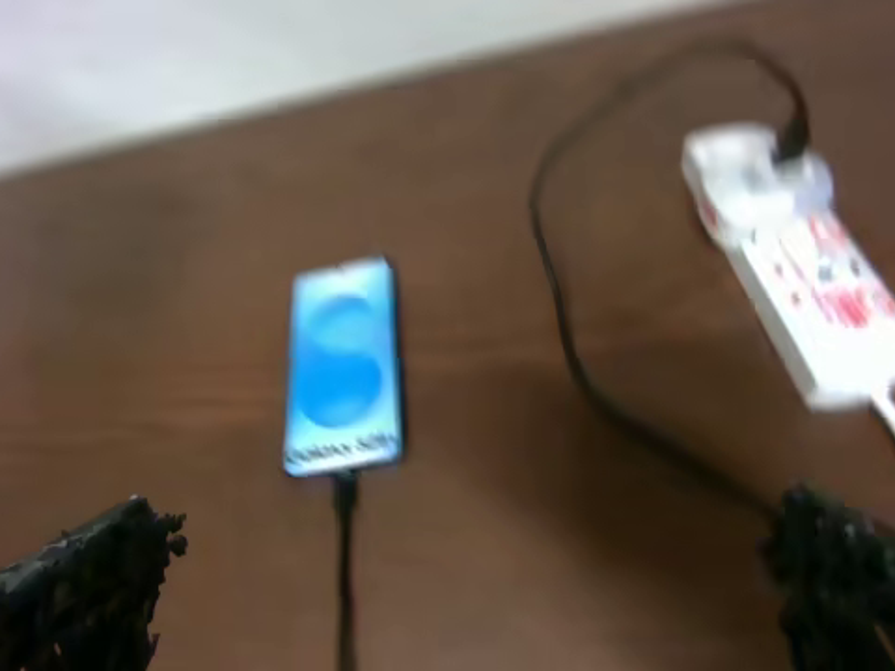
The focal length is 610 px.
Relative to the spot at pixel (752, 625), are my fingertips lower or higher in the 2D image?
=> higher
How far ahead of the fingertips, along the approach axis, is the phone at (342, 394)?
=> around 25.6 centimeters
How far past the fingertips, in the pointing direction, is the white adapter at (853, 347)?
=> around 21.3 centimeters
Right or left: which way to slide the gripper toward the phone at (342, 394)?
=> left
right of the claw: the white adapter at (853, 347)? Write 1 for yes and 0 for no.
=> 1
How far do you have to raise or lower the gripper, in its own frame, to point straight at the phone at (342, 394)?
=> 12.0 centimeters down
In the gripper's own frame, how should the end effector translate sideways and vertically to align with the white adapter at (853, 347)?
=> 20.9 centimeters right, then 6.6 centimeters down
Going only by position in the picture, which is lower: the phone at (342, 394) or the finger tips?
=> the finger tips
